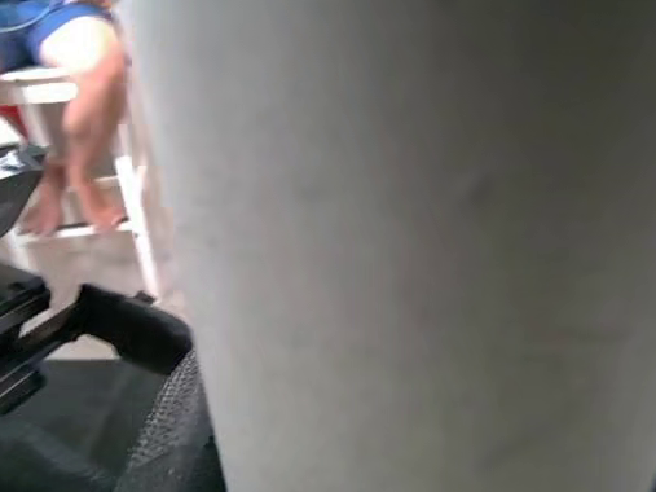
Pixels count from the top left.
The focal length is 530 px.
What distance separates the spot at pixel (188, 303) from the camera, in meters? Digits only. 0.063
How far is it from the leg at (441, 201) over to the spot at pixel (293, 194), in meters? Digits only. 0.014
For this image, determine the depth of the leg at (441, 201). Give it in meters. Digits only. 0.046
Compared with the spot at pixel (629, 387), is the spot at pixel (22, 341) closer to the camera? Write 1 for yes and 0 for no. 0
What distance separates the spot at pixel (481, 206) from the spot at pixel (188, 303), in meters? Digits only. 0.037
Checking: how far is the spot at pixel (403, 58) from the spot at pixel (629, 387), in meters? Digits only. 0.042
